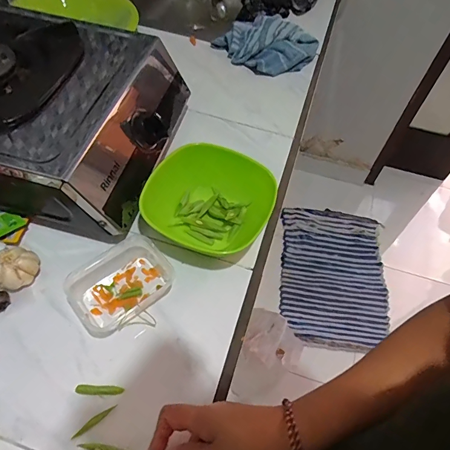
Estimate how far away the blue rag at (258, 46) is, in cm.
69.2
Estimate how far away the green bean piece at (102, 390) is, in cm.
37.1
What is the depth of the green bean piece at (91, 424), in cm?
35.6
